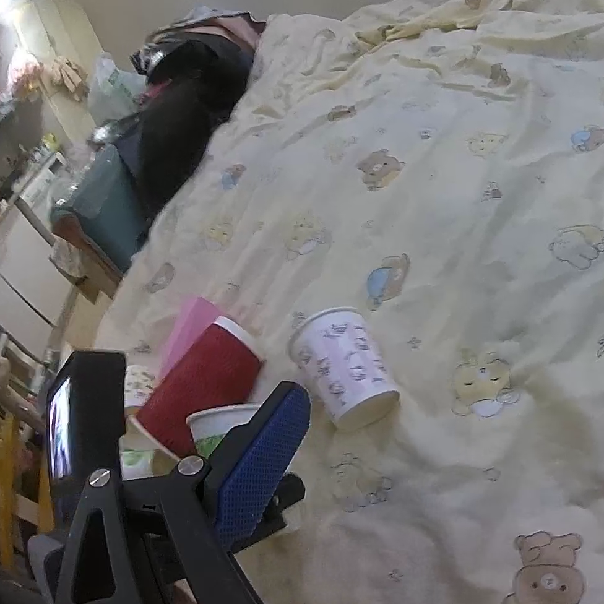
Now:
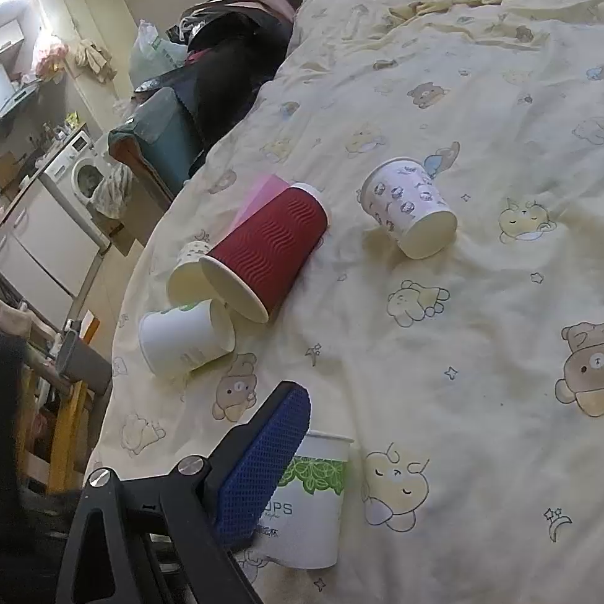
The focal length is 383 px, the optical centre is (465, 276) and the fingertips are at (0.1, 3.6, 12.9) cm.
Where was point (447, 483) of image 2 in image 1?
out of view
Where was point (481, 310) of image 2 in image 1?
[427, 512]
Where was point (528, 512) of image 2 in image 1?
out of view
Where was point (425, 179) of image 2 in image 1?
[359, 341]
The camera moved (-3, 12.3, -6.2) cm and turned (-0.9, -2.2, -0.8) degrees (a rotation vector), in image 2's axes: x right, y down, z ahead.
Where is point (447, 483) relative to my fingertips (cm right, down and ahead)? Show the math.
In image 1: out of view, so can't triangulate
Depth by eye: about 19.9 cm
Right of the camera: about -1.1 cm
Down from the camera: about 12.0 cm
From the fingertips = (right, down, depth) - fingertips = (-1.1, 12.0, 19.9) - (0.1, 3.6, 12.9) = (-1.2, 8.4, 7.0) cm
Between the fingers? no
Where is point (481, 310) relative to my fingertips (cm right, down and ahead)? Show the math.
In image 1: (427, 512)
Lens distortion: too large to triangulate
Depth by eye: about 27.9 cm
Right of the camera = (x - centre x) * depth / focal length = (481 - 465) * 27.9 / 383 = 1.2 cm
Down from the camera = (y - centre y) * depth / focal length = (310 - 276) * 27.9 / 383 = 2.5 cm
From the fingertips = (right, down, depth) - fingertips = (1.2, 2.5, 27.9) - (0.1, 3.6, 12.9) = (1.1, -1.1, 15.0) cm
Between the fingers? no
